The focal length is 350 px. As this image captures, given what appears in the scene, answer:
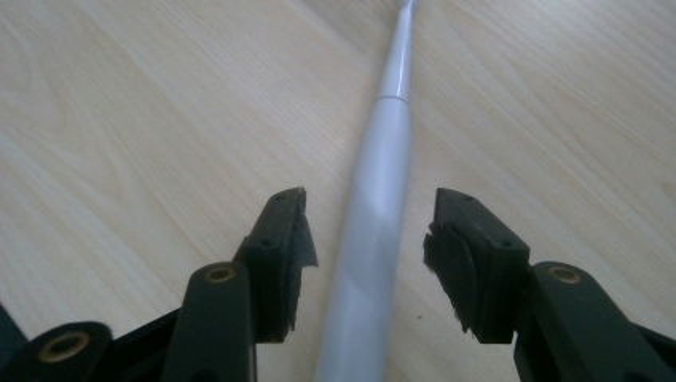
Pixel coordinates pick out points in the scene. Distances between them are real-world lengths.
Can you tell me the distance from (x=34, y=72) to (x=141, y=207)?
0.094m

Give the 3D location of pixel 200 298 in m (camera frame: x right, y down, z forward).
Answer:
(-0.024, 0.019, 0.060)

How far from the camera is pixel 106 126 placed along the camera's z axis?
16.8 centimetres

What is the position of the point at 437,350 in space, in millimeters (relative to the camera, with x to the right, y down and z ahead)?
(43, 69, 149)

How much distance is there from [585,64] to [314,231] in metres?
0.175

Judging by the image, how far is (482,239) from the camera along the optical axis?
0.242 feet

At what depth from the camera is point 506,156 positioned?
0.174m

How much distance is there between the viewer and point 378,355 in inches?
5.22

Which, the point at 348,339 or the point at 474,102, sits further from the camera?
the point at 474,102

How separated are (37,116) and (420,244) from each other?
0.639 feet

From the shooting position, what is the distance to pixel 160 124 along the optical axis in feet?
0.556

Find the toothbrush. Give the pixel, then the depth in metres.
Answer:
(377, 215), 0.144 metres

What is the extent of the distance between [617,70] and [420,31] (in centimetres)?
11.1

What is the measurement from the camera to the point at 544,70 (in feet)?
0.614

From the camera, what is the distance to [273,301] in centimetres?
7.1

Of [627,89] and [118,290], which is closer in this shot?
[118,290]

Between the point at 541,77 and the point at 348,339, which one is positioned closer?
the point at 348,339

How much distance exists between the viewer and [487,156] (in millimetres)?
173
